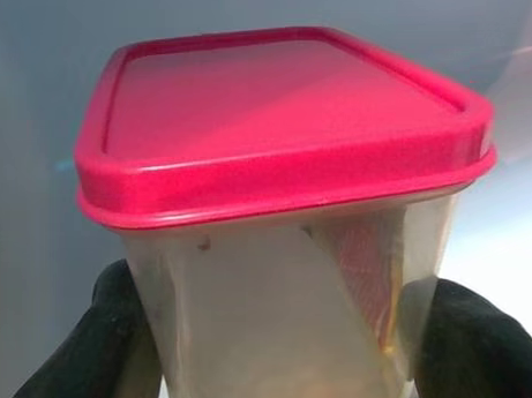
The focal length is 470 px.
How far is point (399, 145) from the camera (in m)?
0.062
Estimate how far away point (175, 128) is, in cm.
7.0
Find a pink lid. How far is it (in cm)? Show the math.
Location: (216, 127)
Opposite edges: (76, 144), (476, 94)
Size in the image = √((476 − 76)² + (144 − 94)²) = 403 px
True size ≈ 6.1 cm
Distance from the camera = focal length × true size / size in the image = 470 × 6.1 / 403 = 7.1 cm
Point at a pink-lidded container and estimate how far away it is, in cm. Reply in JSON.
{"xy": [275, 173], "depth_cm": 6.1}
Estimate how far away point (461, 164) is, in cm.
6.6
